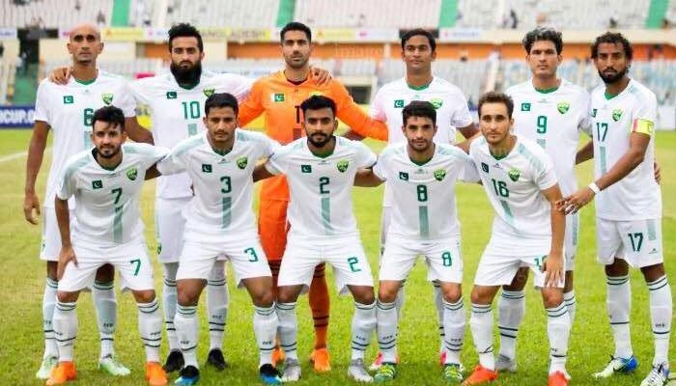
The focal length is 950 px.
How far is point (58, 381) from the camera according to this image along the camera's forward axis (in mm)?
5902

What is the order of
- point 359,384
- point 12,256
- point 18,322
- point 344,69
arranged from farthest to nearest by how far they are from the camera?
point 344,69
point 12,256
point 18,322
point 359,384

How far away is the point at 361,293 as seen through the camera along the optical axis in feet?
19.7

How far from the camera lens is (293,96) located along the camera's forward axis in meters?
6.49

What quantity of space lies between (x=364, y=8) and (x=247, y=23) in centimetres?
562

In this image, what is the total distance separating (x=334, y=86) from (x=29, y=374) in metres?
2.82

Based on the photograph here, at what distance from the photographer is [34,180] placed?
641cm

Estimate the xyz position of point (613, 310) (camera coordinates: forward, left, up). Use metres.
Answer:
(6.37, -1.86, -0.79)

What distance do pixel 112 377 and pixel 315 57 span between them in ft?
121

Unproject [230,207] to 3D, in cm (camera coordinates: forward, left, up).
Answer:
(604, 69, -10)

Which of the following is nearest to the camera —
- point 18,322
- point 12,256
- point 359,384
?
point 359,384

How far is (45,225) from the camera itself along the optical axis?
629 centimetres

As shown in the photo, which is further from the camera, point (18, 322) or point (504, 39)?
point (504, 39)

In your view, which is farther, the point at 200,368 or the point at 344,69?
the point at 344,69

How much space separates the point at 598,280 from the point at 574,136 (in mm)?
3928

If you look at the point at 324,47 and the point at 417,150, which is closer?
the point at 417,150

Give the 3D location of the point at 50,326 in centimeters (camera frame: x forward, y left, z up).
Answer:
(634, 192, -90)

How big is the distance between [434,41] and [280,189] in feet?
4.75

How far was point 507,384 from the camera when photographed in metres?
5.91

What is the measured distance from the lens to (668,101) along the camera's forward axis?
3847 cm

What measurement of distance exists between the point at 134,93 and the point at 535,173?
8.98ft

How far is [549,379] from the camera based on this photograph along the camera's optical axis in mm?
5742

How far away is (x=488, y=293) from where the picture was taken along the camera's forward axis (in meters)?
5.90
